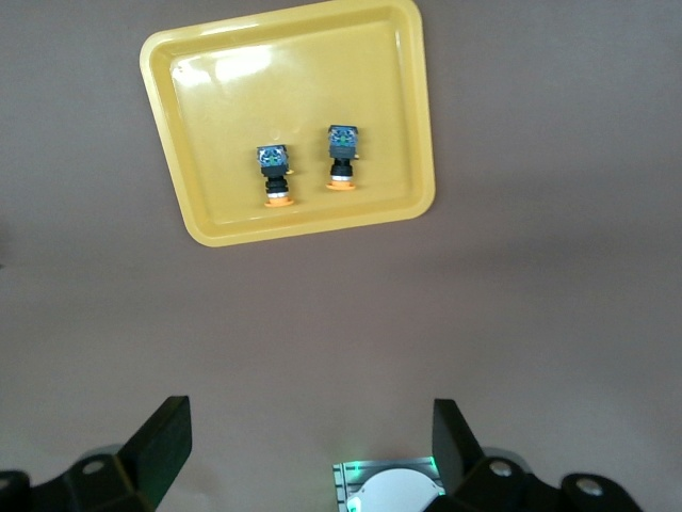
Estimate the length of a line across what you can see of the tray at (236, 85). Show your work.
Physical size ~ 33.4 cm
Edges: (161, 141), (427, 101)
Size in the image = sqrt((427 - 161)**2 + (141 - 101)**2) = 269 px
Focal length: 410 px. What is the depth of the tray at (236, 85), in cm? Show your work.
Distance = focal length * physical size / size in the image = 410 * 33.4 / 269 = 50.9 cm
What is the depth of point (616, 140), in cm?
53.6
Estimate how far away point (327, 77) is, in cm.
51.6
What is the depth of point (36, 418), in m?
0.696
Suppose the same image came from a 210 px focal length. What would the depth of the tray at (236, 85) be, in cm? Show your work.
Distance = focal length * physical size / size in the image = 210 * 33.4 / 269 = 26.1 cm
